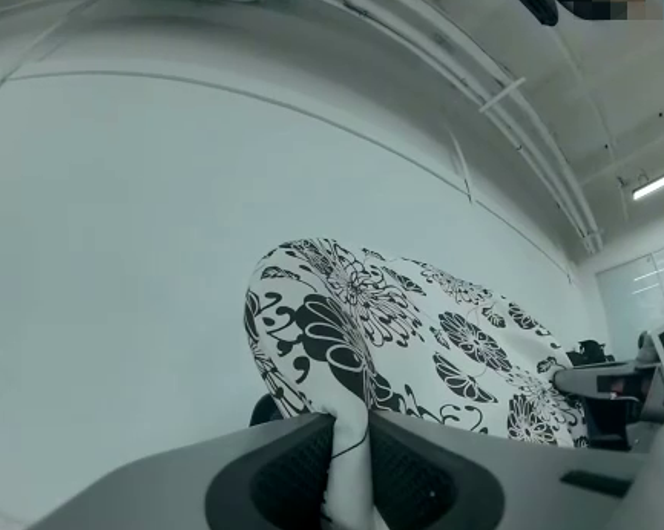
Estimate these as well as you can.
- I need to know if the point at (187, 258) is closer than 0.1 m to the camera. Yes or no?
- No
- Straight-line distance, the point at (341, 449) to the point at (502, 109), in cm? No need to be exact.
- ~90 cm
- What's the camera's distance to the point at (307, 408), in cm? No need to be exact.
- ~9 cm
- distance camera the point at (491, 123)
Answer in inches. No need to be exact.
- ~22 in
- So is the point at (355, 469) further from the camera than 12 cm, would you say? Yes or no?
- No
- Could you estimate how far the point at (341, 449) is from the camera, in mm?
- ~82 mm
